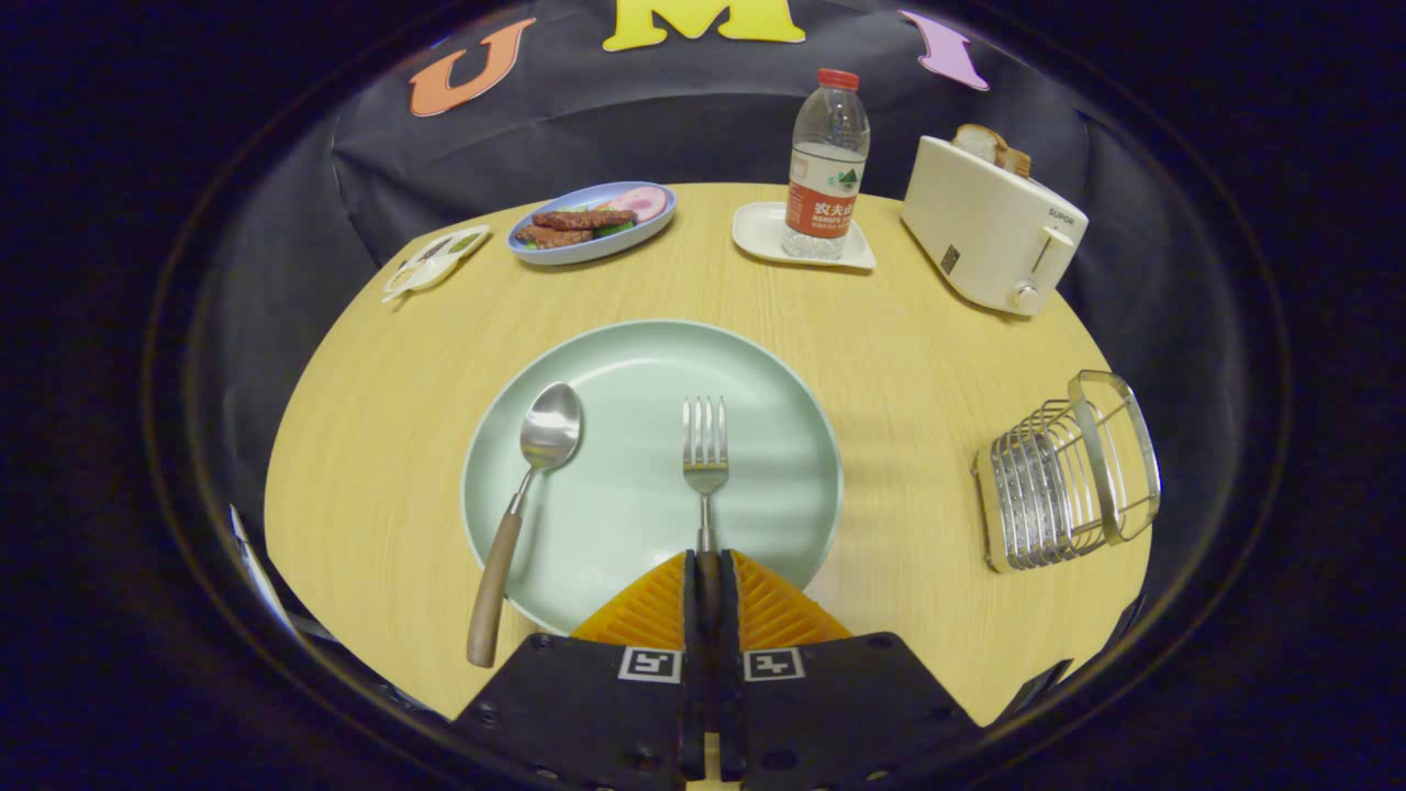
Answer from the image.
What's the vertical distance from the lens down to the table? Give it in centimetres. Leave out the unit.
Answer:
19.2
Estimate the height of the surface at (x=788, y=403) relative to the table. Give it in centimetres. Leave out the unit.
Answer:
1.7
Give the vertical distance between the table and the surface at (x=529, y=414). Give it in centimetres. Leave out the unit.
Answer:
1.6
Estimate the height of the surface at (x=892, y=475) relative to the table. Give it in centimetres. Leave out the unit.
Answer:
0.0
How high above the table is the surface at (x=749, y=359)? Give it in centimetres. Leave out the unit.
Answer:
2.3
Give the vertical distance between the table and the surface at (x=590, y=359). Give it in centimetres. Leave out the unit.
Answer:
1.6
